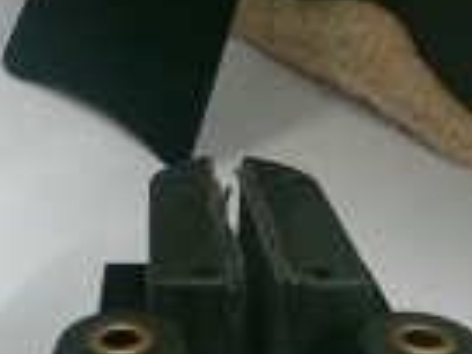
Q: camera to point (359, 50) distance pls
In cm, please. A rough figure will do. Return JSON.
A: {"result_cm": 19}
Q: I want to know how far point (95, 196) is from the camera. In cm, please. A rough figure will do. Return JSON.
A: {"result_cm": 17}
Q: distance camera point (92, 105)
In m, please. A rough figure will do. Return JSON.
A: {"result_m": 0.18}
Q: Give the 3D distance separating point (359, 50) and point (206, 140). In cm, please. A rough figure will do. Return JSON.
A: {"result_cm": 4}
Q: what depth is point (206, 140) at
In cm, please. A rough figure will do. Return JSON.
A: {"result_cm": 18}
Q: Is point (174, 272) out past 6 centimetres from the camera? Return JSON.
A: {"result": true}
